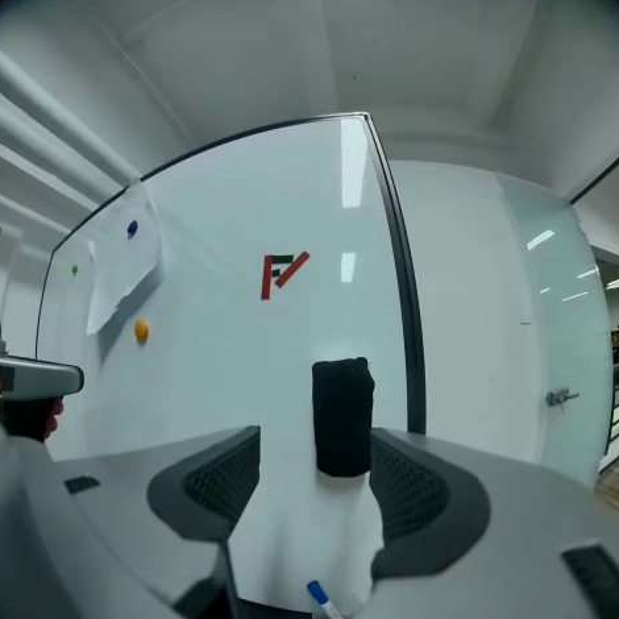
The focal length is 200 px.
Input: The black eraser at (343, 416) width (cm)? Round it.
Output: 6 centimetres
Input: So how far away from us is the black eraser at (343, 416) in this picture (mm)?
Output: 183 millimetres
